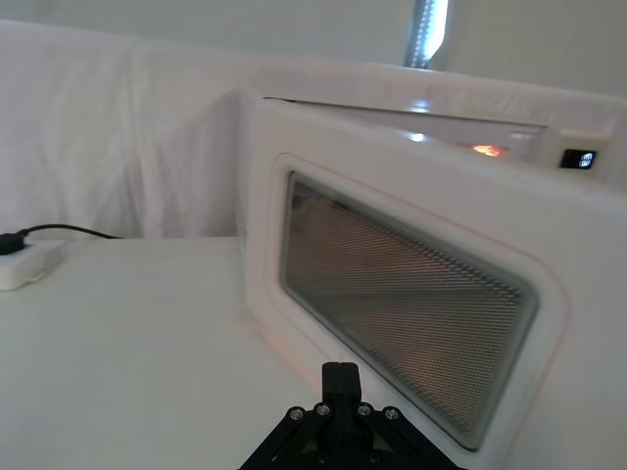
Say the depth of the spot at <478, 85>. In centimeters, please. 77.8 cm
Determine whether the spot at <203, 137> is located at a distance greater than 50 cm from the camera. yep
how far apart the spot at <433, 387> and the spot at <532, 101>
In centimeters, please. 78.9 cm
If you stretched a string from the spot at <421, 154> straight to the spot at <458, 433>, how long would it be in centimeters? 18.0 cm
